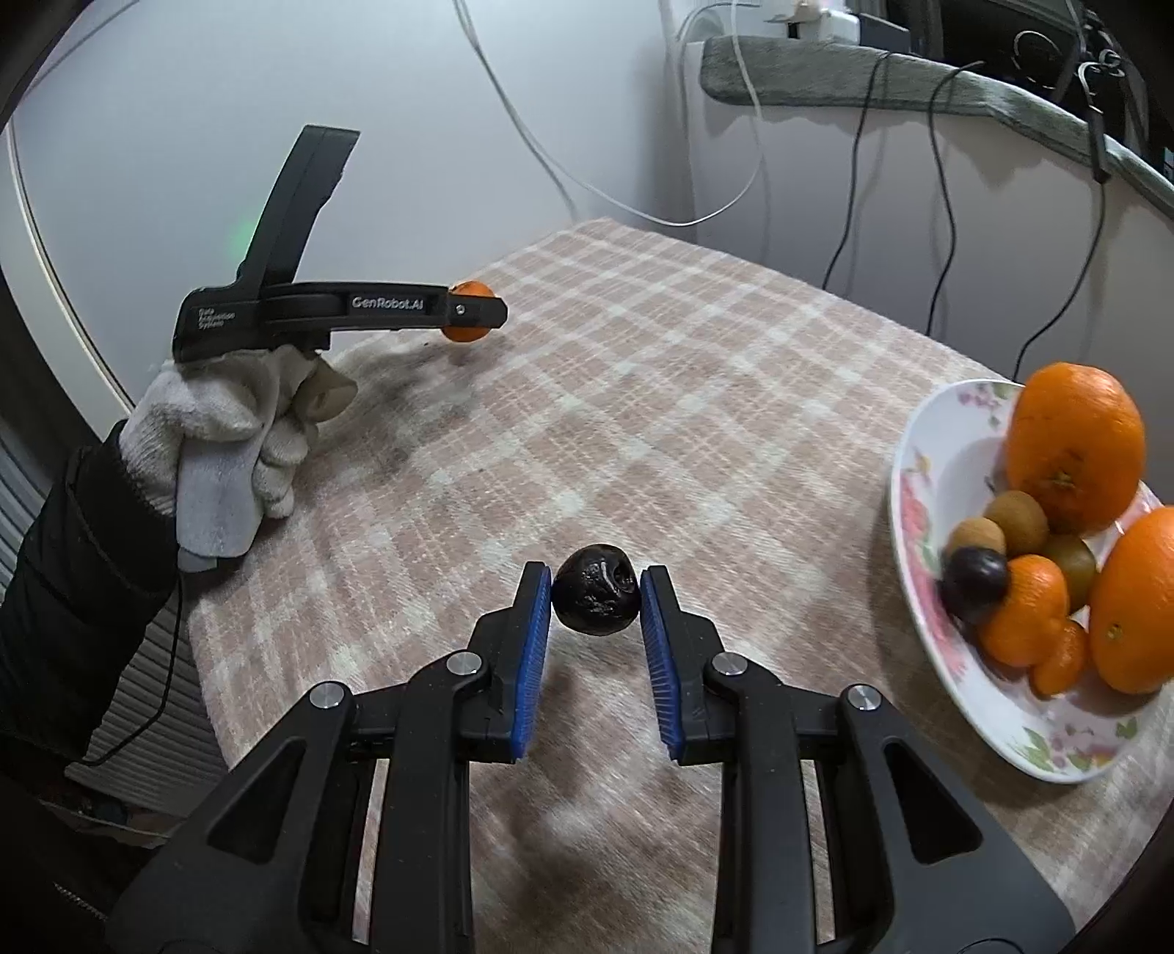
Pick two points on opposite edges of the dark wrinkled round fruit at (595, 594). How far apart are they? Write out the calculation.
Actual span ≈ 2.5 cm
Edges: (580, 549), (608, 634)
Span in the image = √((608 − 580)² + (634 − 549)²) = 89 px
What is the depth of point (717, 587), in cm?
15.3
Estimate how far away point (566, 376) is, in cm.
24.6
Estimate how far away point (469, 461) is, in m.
0.212
